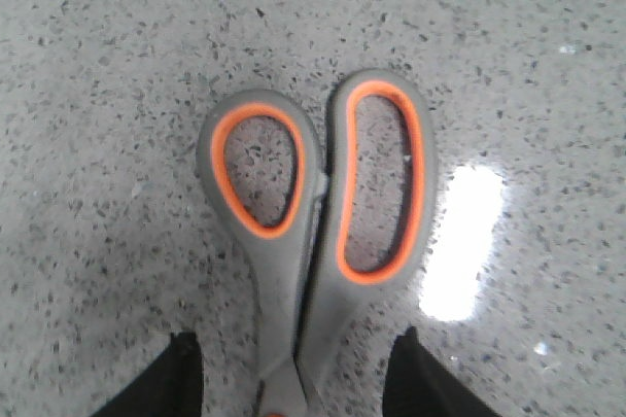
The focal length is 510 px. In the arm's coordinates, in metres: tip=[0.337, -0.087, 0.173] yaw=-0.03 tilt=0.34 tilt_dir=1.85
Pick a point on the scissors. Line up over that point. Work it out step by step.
Scissors: at (309, 301)
Going straight down, the gripper lands at: (308, 323)
Gap right in the image ≈ 0.001 m
Gap up in the image ≈ 0.008 m
Image right, in the arm's axes = (cos(yaw), sin(yaw)) = (cos(-0.03), sin(-0.03)) = (1.000, -0.030)
Image up, in the arm's axes = (-sin(yaw), cos(yaw)) = (0.030, 1.000)
Move = gap right × image right + gap up × image up = 0.001 × (1.000, -0.030) + 0.008 × (0.030, 1.000) = (0.001, 0.008) m
Goal = tip + move = (0.337, -0.087) + (0.001, 0.008) = (0.338, -0.079) m
Distance to move = √(0.001² + 0.008²) = 0.008 m
Already lined up (within 0.02 m)? 0.008 < 0.02, so yes
